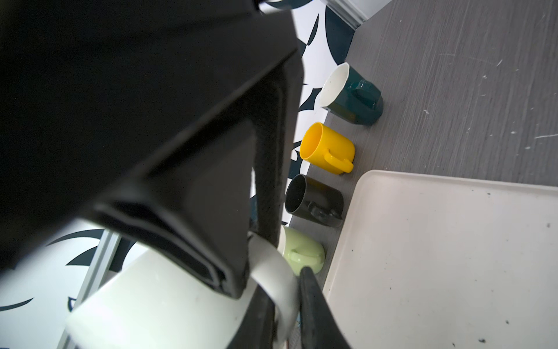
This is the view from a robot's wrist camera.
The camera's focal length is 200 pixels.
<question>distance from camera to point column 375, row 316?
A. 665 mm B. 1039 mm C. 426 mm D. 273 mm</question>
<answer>D</answer>
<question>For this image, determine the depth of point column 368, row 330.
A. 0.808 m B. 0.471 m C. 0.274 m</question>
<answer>C</answer>
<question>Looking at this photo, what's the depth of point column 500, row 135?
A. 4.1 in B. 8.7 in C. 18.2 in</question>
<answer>B</answer>
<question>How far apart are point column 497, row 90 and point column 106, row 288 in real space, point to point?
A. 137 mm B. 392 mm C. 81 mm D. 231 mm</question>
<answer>B</answer>
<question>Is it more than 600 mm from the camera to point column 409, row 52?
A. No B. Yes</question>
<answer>A</answer>
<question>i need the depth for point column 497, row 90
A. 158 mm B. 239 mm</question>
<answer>B</answer>
